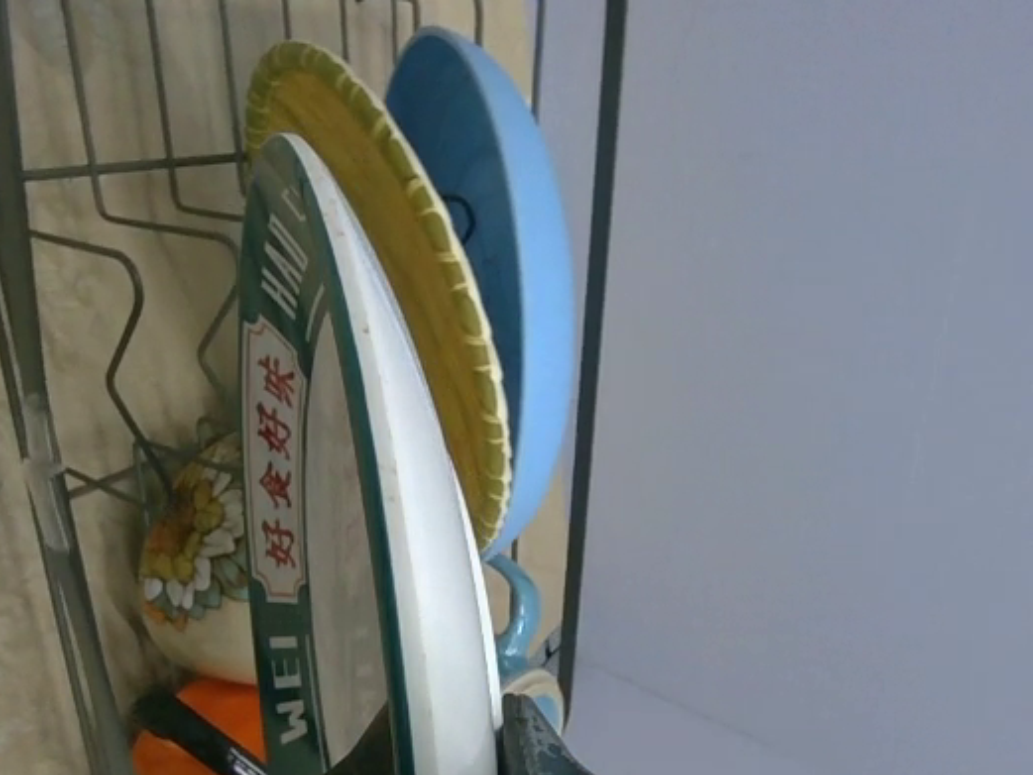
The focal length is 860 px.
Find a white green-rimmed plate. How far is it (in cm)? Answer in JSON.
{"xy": [389, 496], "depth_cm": 9.8}
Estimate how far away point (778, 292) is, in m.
0.48
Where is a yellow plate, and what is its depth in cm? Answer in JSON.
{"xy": [419, 258], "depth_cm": 22.4}
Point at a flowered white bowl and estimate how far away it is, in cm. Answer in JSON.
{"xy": [191, 565], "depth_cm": 32.7}
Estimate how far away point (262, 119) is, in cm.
27.6
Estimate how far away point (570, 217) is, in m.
0.53
